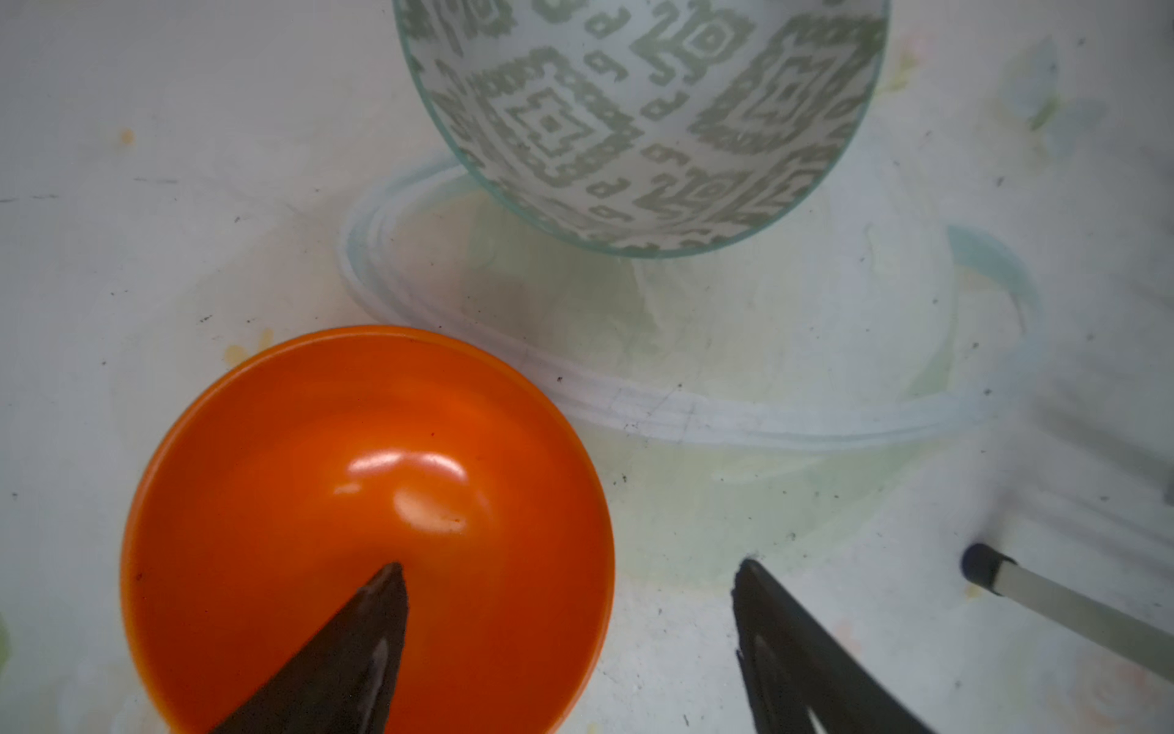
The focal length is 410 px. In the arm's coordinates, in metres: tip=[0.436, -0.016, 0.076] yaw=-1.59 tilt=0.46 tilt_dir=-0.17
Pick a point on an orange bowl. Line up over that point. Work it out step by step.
Orange bowl: at (356, 471)
Spot straight below the gripper: (563, 551)
Gap right in the picture ≈ -0.062 m
Gap up in the picture ≈ 0.018 m
Picture right, in the arm's axes = (cos(yaw), sin(yaw)) = (cos(-1.59), sin(-1.59)) = (-0.019, -1.000)
Picture up, in the arm's axes = (-sin(yaw), cos(yaw)) = (1.000, -0.019)
Move = gap right × picture right + gap up × picture up = -0.062 × (-0.019, -1.000) + 0.018 × (1.000, -0.019) = (0.019, 0.062) m
Target = tip + move = (0.436, -0.016) + (0.019, 0.062) = (0.455, 0.046) m
Length of the move = √(0.019² + 0.062²) = 0.065 m
Lined up already (within 0.02 m)? 0.065 ≥ 0.02, so no
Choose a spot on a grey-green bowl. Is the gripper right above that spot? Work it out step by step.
Grey-green bowl: at (641, 121)
Spot straight below the gripper: (563, 551)
Gap right in the picture ≈ 0.030 m
Gap up in the picture ≈ 0.127 m
Picture right, in the arm's axes = (cos(yaw), sin(yaw)) = (cos(-1.59), sin(-1.59)) = (-0.019, -1.000)
Picture up, in the arm's axes = (-sin(yaw), cos(yaw)) = (1.000, -0.019)
Move = gap right × picture right + gap up × picture up = 0.030 × (-0.019, -1.000) + 0.127 × (1.000, -0.019) = (0.126, -0.032) m
Target = tip + move = (0.436, -0.016) + (0.126, -0.032) = (0.562, -0.048) m
Length of the move = √(0.126² + (-0.032)²) = 0.130 m
Lined up (within 0.02 m)? 0.130 ≥ 0.02, so no
